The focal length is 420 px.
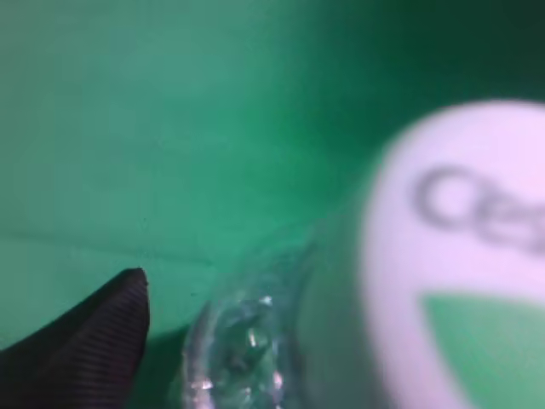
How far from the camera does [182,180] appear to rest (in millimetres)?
212

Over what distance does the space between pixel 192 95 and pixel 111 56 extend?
5.2 centimetres

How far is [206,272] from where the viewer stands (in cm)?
19.4

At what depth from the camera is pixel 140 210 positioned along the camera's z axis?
203mm

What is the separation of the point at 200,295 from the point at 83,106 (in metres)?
0.118

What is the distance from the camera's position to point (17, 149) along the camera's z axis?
208 millimetres

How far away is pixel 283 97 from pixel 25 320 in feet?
0.543

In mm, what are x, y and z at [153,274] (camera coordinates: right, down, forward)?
(-55, 37, 191)

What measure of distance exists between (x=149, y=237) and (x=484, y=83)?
217 millimetres

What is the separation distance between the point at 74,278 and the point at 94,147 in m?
0.066

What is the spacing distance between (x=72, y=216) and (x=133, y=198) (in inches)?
1.10

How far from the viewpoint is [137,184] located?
0.683ft

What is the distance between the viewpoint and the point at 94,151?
21.2cm

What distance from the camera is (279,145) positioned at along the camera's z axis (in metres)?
0.225

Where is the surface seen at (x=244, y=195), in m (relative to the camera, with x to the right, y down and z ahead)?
(-0.015, 0.001, 0.211)

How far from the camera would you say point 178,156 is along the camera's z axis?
0.217 metres

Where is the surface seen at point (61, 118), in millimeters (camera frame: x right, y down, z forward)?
(-110, -38, 218)

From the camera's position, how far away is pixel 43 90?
223mm
